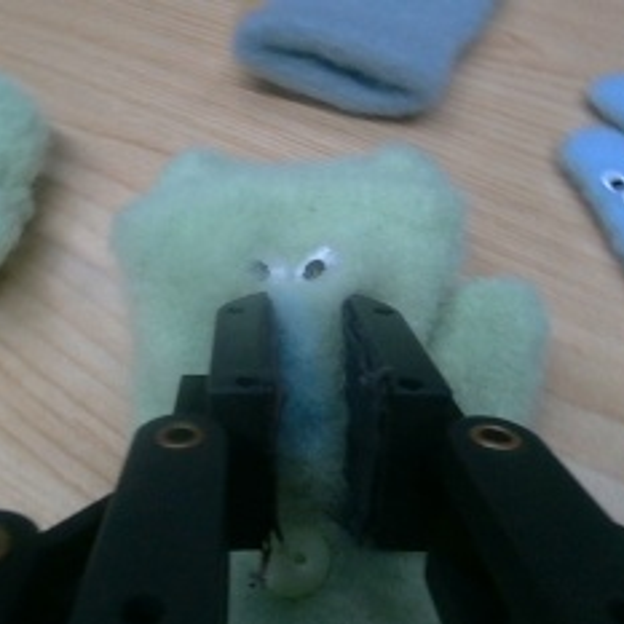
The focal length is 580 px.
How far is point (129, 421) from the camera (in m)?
0.11
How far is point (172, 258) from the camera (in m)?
0.10
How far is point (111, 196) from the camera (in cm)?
14.7
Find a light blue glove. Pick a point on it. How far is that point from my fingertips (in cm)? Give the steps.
Where the fingertips would meet: at (291, 365), depth ≈ 11.2 cm
Light blue glove: at (362, 54), depth ≈ 14.6 cm
Forward = object depth − fingertip depth = 14.6 − 11.2 = 3.4 cm
Right of the fingertips ≈ 2.1 cm
Down from the fingertips ≈ -7.6 cm
Distance = √(forward² + right² + down²) = √(3.4² + 2.1² + (-7.6)²) = 8.6 cm
